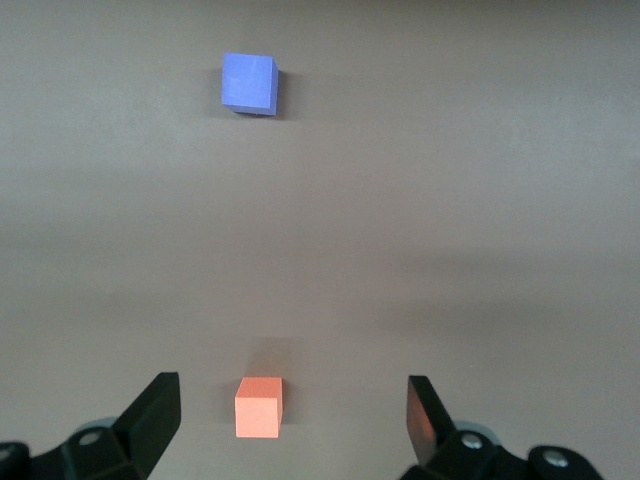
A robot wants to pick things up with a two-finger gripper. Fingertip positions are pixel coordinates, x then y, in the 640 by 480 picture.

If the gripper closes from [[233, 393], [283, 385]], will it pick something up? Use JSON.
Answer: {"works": true}

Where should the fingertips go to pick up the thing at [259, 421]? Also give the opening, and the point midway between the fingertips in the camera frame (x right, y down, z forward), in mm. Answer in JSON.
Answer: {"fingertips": [[232, 404], [288, 405]], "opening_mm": 83, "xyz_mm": [-93, 245, 578]}

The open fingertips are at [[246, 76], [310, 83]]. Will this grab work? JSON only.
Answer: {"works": false, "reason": "finger_hits_object"}

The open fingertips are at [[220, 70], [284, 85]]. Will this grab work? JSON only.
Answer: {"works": true}

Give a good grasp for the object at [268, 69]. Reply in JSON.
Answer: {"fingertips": [[219, 83], [284, 89]]}

